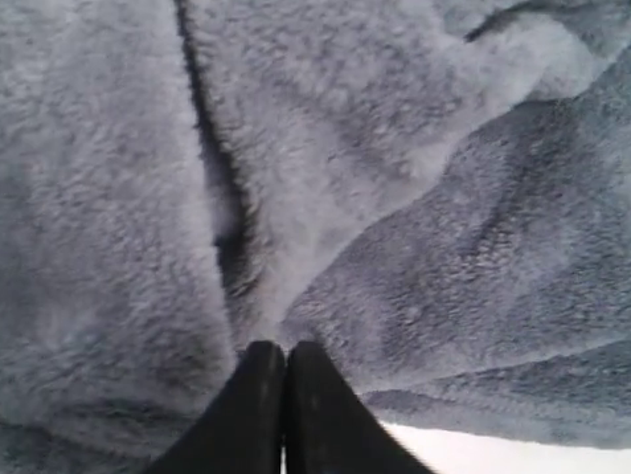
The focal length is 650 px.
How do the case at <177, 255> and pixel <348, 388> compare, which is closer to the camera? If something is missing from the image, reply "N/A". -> N/A
